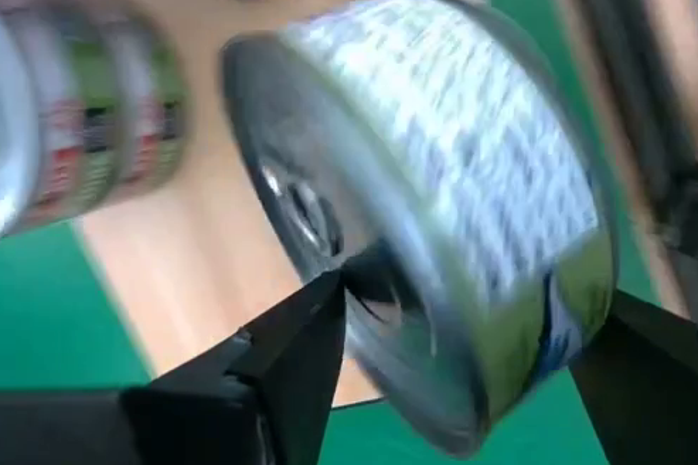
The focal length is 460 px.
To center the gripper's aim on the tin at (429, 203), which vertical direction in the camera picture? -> Up
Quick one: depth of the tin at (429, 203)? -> 6.3 cm
